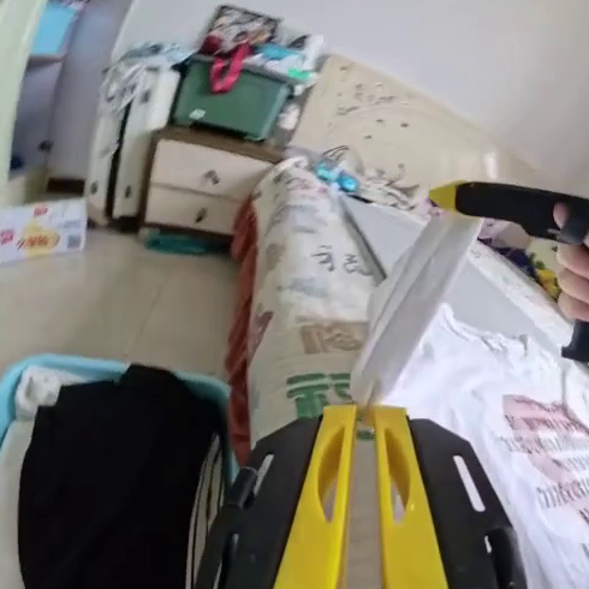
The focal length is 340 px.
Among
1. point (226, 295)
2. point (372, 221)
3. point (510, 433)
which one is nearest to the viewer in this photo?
point (510, 433)

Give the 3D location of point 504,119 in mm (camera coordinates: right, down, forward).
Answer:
(1348, -1346, 2001)

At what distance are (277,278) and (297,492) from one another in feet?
1.78

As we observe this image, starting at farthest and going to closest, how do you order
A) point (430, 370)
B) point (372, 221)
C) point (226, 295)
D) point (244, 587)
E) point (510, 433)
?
1. point (226, 295)
2. point (372, 221)
3. point (430, 370)
4. point (510, 433)
5. point (244, 587)

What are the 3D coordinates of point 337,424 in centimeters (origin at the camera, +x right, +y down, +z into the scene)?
(1.4, 4.3, 10.6)

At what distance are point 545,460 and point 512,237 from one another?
2.27m

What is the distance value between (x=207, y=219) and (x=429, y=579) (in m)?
1.71

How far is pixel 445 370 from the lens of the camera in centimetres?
38.8

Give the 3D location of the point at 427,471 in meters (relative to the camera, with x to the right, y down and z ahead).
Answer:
(0.035, 0.046, 0.076)

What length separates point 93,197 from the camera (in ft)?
5.23

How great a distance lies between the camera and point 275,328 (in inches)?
18.44

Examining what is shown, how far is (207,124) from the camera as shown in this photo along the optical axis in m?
1.68

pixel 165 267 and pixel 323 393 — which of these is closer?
pixel 323 393

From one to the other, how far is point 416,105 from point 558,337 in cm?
171.1

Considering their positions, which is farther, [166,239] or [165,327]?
[166,239]

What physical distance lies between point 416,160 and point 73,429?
2.23 m

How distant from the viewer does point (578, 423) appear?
379 mm

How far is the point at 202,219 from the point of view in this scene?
1.64 metres

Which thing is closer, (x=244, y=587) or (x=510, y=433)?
(x=244, y=587)

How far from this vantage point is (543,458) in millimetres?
280

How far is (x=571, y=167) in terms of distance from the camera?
213.4 centimetres

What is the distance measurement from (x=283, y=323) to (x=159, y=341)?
30.64 inches

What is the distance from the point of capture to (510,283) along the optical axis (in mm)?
1242
